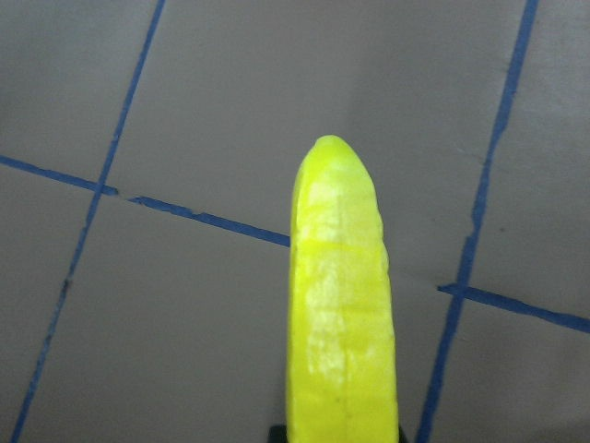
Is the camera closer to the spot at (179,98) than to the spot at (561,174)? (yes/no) no
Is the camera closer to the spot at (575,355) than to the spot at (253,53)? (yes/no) yes
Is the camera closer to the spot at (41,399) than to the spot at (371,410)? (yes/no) no
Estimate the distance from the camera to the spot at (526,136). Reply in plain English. Roughly 14.0 inches.
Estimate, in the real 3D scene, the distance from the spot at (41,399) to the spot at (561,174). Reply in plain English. That's roughly 22.0 inches.
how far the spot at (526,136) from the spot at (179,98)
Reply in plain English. About 14.0 inches.
